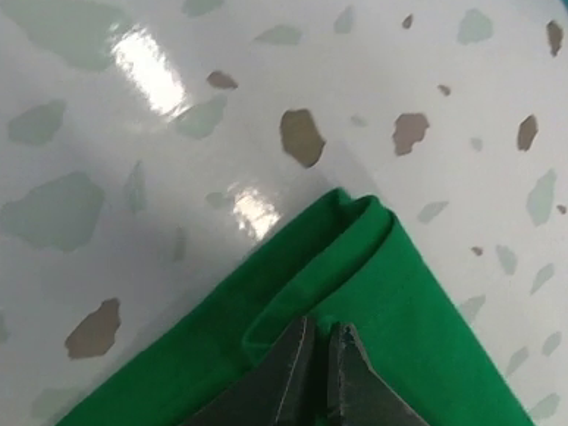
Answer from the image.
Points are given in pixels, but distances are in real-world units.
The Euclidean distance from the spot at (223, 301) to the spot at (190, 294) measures 1.1 cm.
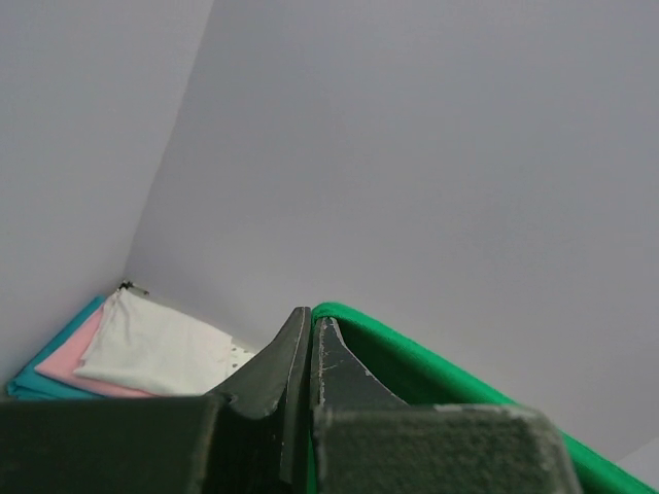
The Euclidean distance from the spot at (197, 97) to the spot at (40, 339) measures 45.3 cm.
